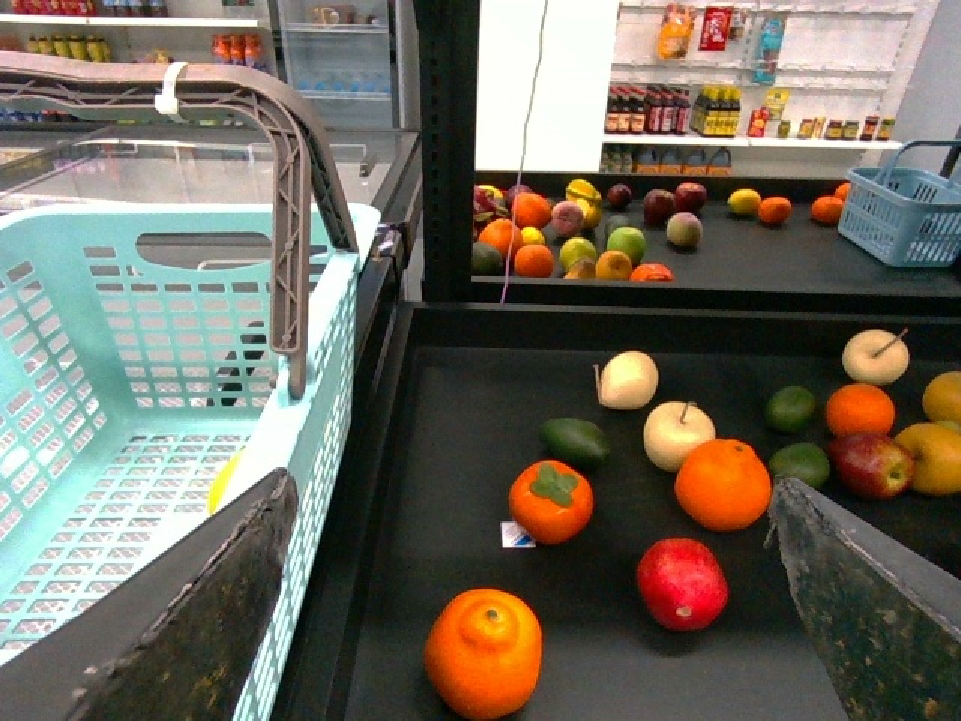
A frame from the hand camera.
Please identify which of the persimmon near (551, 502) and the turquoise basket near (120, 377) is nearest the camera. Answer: The turquoise basket.
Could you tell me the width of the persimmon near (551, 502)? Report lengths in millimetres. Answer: Roughly 84 millimetres.
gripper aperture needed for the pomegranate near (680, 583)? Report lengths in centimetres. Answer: Roughly 7.2 centimetres.
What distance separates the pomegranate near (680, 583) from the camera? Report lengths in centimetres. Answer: Roughly 51.4 centimetres.
